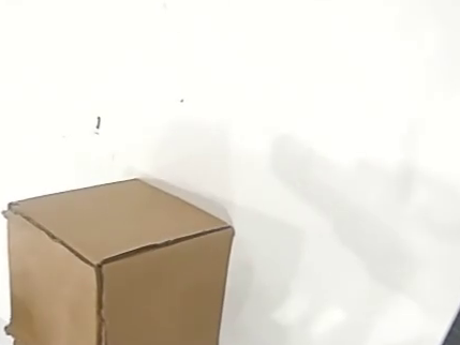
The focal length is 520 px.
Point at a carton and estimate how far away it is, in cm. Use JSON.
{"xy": [116, 288], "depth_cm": 21.3}
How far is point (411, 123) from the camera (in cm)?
18.8
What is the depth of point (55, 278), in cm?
22.7
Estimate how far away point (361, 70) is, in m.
0.197
